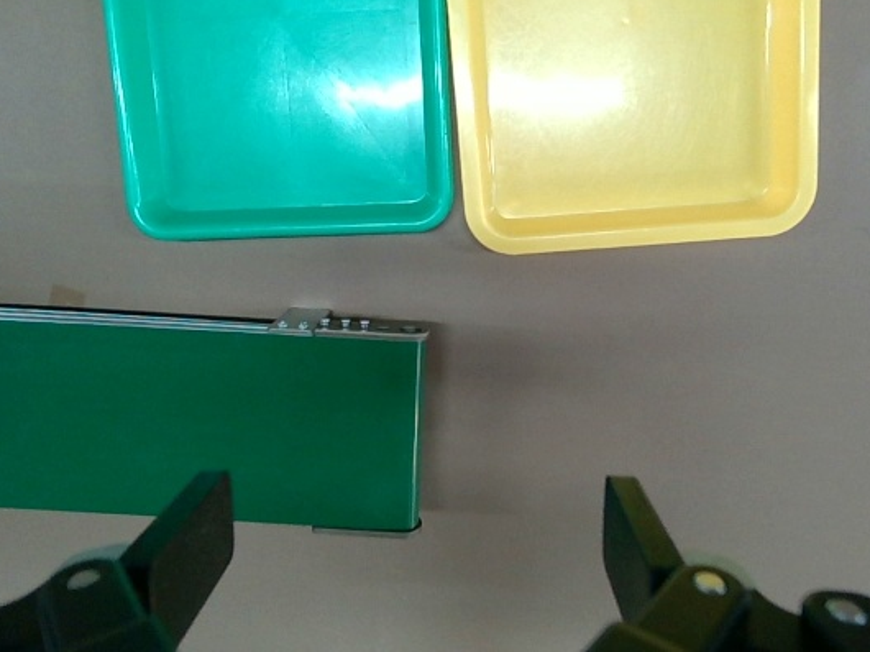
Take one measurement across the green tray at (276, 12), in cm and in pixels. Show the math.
Physical size: about 25.0 cm
Opposite edges: (111, 53), (445, 40)
Size in pixels = sqrt((445 - 111)^2 + (53 - 40)^2) = 334 px
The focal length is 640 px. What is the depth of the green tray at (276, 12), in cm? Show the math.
Distance = focal length * physical size / size in pixels = 640 * 25.0 / 334 = 47.9 cm
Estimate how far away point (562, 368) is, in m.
0.526
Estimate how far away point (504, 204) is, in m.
0.503
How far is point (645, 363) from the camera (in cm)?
52.4
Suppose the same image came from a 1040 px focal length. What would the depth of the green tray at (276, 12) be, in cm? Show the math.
Distance = focal length * physical size / size in pixels = 1040 * 25.0 / 334 = 77.8 cm
